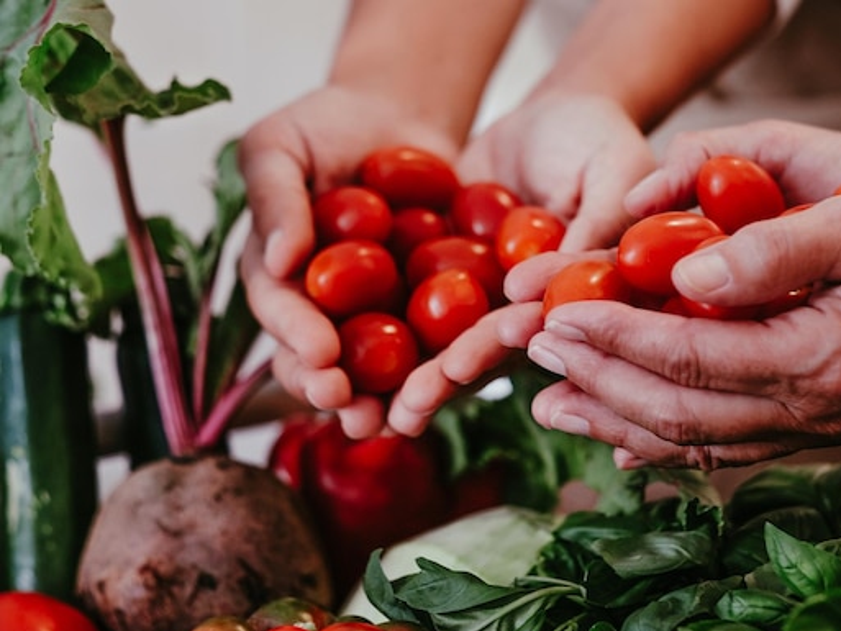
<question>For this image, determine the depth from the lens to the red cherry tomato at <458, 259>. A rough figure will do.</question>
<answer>~54cm</answer>
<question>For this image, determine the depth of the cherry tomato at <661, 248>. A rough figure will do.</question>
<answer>~46cm</answer>
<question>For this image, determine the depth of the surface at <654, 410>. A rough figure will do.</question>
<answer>~45cm</answer>
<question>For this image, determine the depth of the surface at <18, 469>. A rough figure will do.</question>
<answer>~58cm</answer>
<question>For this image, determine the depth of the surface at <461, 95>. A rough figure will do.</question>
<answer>~68cm</answer>
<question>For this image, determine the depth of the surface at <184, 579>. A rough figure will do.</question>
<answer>~53cm</answer>
